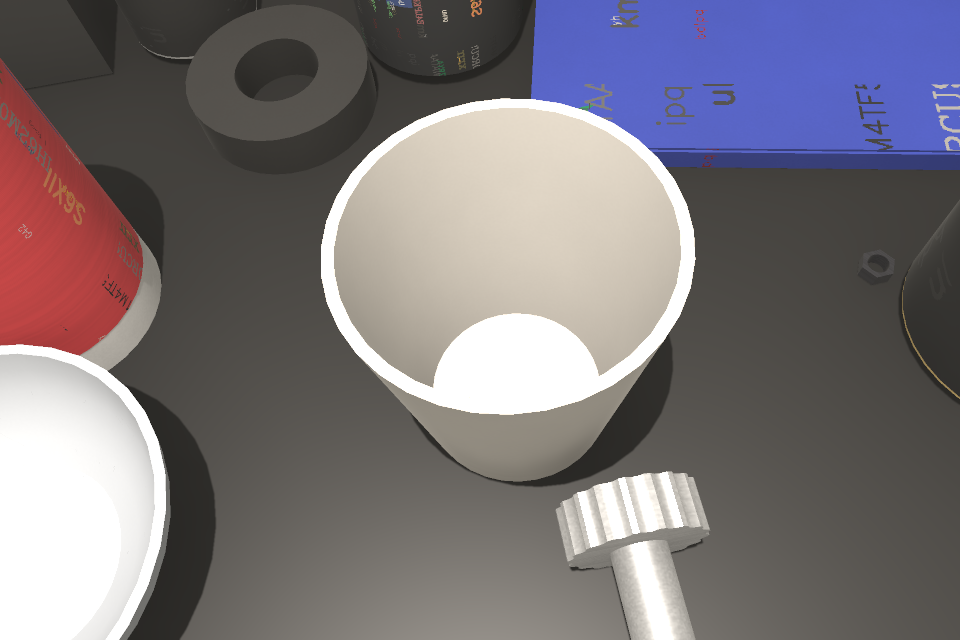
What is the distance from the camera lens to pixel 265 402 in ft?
0.866

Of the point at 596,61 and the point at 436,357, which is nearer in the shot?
the point at 436,357

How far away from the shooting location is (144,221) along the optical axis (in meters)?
0.302

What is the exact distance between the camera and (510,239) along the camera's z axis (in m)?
0.239

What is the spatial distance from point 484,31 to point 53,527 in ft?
0.729

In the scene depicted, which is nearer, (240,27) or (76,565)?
(76,565)

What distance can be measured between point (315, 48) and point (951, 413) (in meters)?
0.252

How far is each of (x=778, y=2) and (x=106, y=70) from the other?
0.272 metres

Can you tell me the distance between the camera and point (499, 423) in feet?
0.562

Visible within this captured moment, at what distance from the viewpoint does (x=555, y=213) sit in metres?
0.227

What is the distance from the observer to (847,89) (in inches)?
11.66

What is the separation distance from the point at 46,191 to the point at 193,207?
8.4 cm

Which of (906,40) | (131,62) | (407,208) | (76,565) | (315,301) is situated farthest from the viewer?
(131,62)

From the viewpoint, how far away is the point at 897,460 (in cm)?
24.1

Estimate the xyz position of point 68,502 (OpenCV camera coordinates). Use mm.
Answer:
(-125, 56, 249)

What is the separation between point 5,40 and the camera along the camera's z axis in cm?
31.6

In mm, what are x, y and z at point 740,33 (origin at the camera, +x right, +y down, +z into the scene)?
(100, -110, 312)
